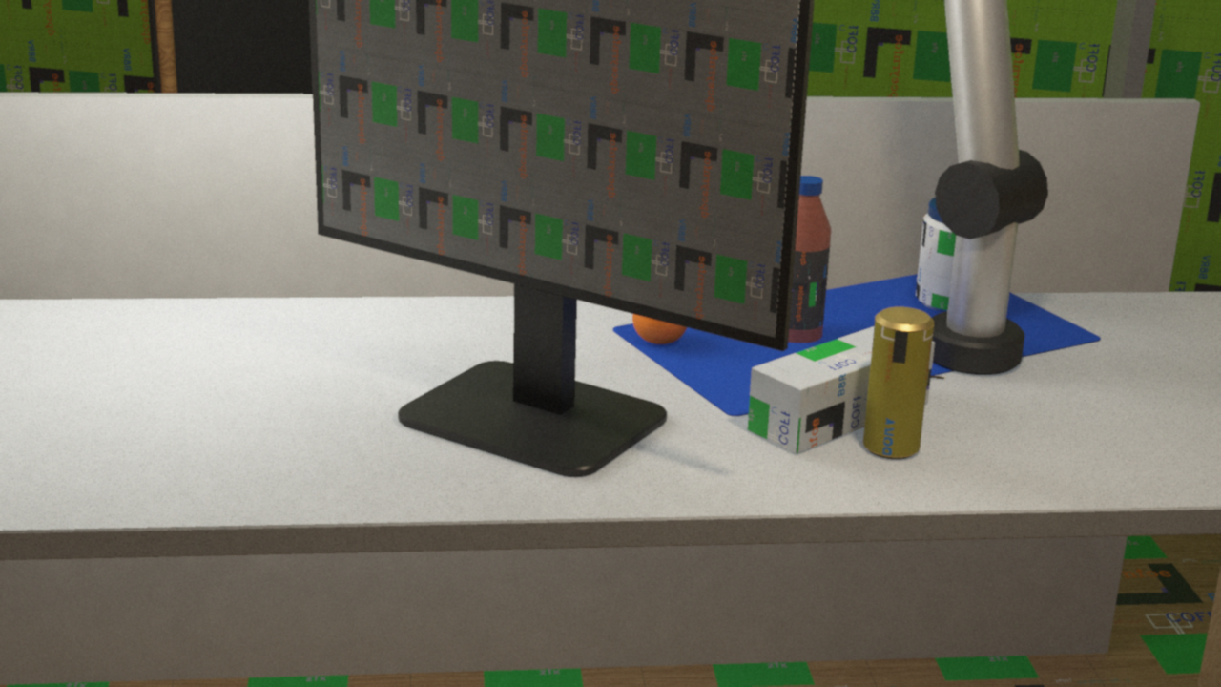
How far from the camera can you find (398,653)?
246.8cm

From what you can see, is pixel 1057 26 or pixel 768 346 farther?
pixel 1057 26

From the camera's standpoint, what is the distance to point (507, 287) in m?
2.265

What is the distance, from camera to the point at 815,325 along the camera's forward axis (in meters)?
1.808

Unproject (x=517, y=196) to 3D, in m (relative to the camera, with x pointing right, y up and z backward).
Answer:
(-0.085, 0.134, -1.537)

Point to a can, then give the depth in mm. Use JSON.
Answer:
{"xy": [898, 382], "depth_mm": 1527}

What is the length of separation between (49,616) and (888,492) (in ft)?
4.573

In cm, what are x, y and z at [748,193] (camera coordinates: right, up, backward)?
(11.5, 12.5, -140.9)

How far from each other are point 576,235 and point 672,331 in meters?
0.284

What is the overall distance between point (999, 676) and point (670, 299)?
4.202 feet

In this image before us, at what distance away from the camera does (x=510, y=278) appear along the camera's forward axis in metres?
1.572

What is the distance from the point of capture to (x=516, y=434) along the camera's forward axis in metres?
1.563

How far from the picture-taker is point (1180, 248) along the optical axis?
4009 millimetres

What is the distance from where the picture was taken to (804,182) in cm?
175.8

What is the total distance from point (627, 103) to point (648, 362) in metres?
0.385

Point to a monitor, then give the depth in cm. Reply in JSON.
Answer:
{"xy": [569, 183], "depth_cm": 150.2}

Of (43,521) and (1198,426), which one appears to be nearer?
(43,521)

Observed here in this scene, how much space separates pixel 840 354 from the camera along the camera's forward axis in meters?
1.615

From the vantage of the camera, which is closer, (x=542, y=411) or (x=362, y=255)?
(x=542, y=411)
